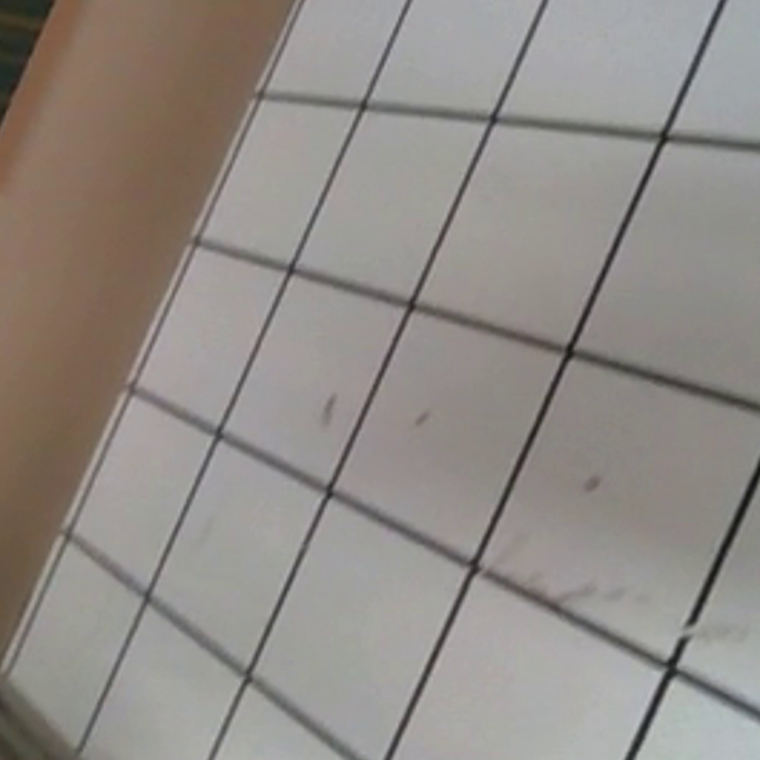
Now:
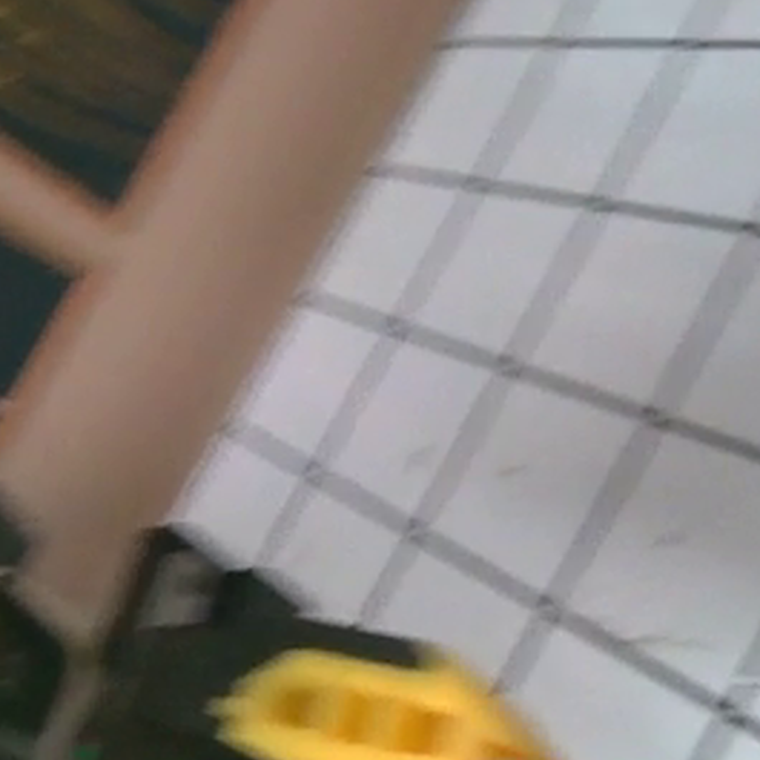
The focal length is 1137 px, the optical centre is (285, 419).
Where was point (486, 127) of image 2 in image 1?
[368, 41]
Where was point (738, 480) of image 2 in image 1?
[660, 414]
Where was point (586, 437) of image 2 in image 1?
[500, 376]
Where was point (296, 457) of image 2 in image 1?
[209, 415]
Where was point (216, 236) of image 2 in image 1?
[96, 183]
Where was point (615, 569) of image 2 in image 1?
[538, 518]
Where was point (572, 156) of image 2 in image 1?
[461, 66]
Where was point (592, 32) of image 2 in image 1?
out of view
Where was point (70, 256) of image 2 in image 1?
out of view
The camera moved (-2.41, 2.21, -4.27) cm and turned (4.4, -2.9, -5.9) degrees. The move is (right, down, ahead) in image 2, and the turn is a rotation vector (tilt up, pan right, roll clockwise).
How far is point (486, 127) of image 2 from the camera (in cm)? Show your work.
Same point in image 1: (368, 41)
Lens distortion: small
With the camera's turn undone = (368, 41) rotated by (-4.4, 2.9, 5.9) degrees = (457, 147)
Disparity in x = 457 - 486 = -29 px
Pixels from centre = 457 - 285 = 172 px
Depth = (focal length × move right - pixels from centre × move ahead) / disparity = (1137 × (-2.41) - 172 × (-4.27)) / (-29) = (-2740.17 - (-734.44)) / (-29) = -2005.73 / (-29) = 69.2 cm
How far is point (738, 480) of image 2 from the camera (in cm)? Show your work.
Same point in image 1: (660, 414)
Lens distortion: small
With the camera's turn undone = (660, 414) rotated by (-4.4, 2.9, 5.9) degrees = (720, 545)
Disparity in y = 545 - 480 = 65 px
Pixels from centre = 545 - 419 = 126 px
Depth = (focal length × move down - pixels from centre × move ahead) / disparity = (1137 × 2.21 - 126 × (-4.27)) / 65 = (2512.77 - (-538.02)) / 65 = 3050.79 / 65 = 46.9 cm
